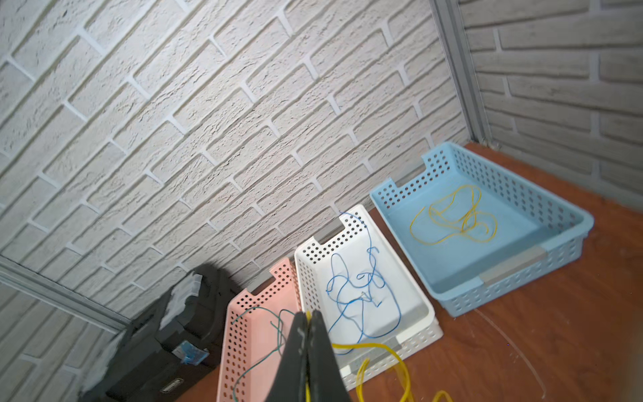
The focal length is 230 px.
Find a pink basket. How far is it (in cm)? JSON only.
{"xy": [251, 335], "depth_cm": 58.6}
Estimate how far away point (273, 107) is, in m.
0.521
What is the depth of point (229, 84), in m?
0.489
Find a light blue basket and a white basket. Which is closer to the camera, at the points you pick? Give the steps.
Light blue basket: pixel (523, 240), depth ≈ 37.4 cm
White basket: pixel (418, 331), depth ≈ 30.5 cm
Compare the depths: 30.5 < 37.4
Closer to the camera: white basket
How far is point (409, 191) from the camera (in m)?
0.554
